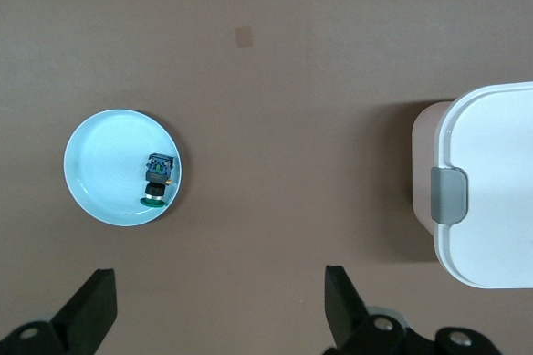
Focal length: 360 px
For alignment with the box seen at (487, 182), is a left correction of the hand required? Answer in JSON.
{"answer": false}

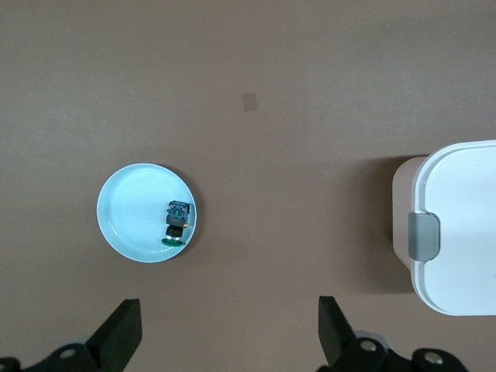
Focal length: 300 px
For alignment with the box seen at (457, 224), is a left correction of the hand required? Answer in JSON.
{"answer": false}

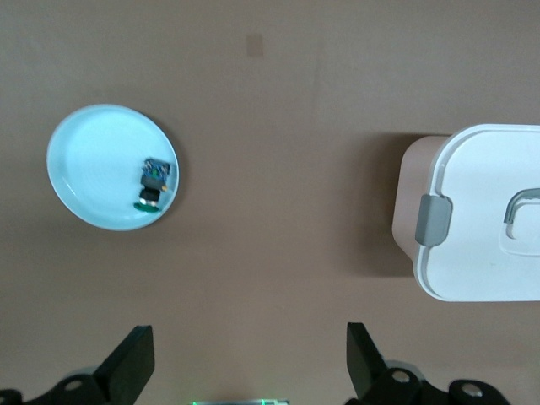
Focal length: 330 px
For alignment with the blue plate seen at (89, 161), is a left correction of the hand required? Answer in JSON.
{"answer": true}

